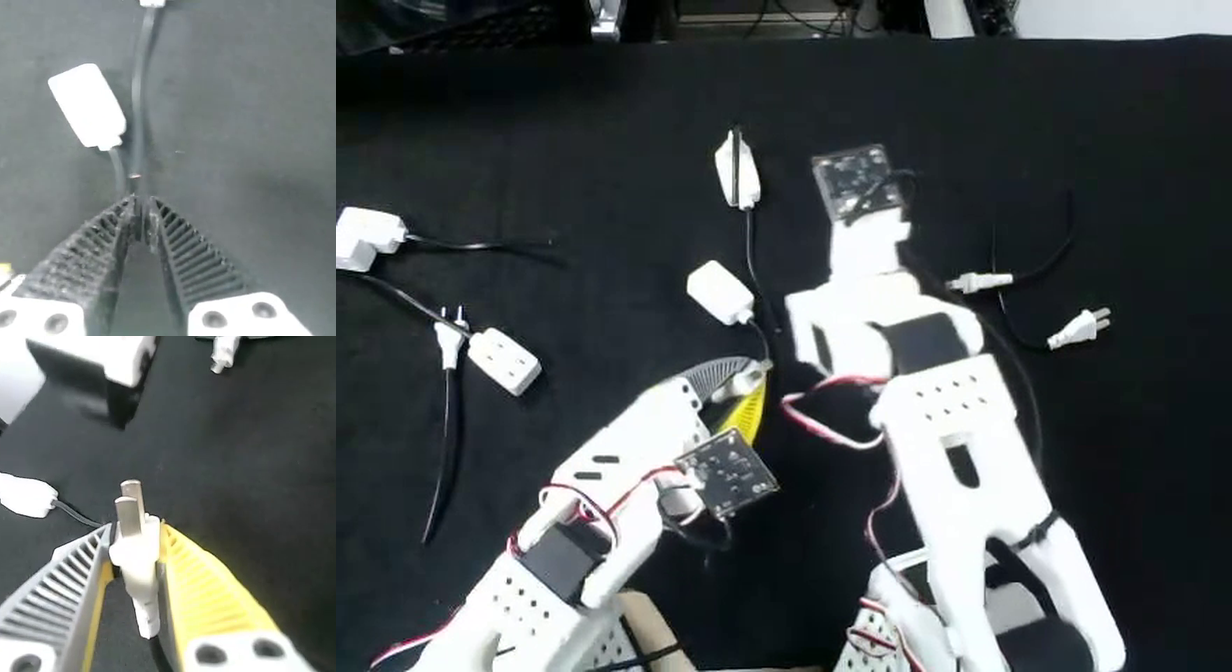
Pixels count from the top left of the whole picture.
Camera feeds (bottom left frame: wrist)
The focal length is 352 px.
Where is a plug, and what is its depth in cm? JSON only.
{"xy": [138, 563], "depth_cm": 11.1}
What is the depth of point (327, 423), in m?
0.217
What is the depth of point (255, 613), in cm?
8.4
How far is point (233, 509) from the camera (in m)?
0.216
